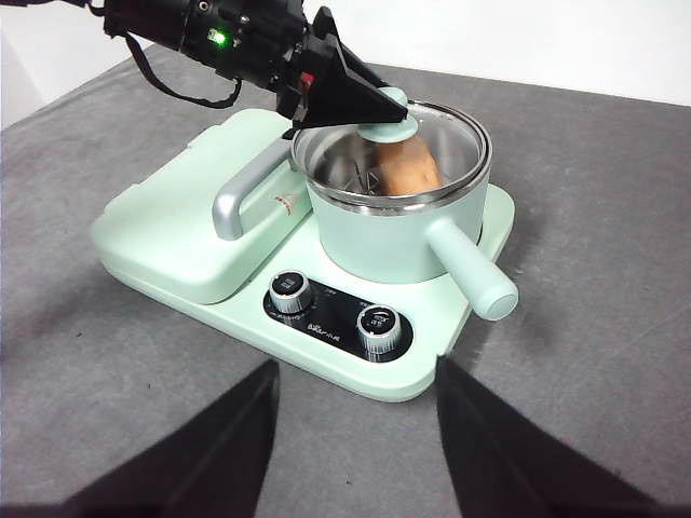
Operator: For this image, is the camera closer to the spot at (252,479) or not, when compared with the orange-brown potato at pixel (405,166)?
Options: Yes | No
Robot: Yes
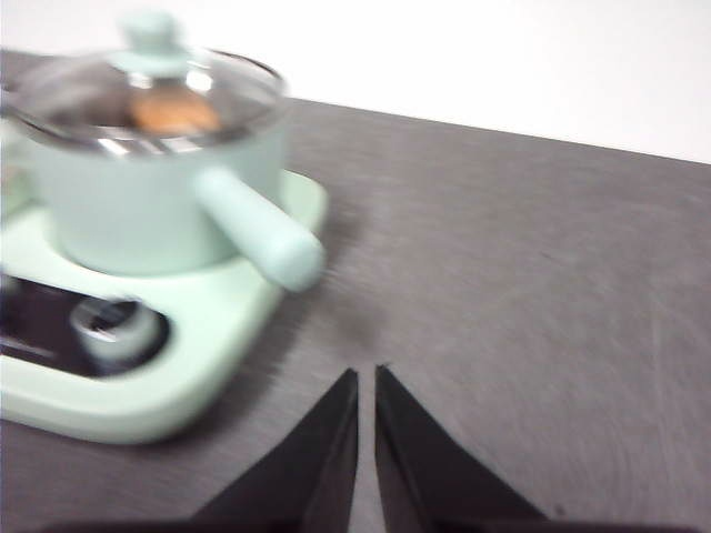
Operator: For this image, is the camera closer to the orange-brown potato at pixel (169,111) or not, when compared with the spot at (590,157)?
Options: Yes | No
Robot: Yes
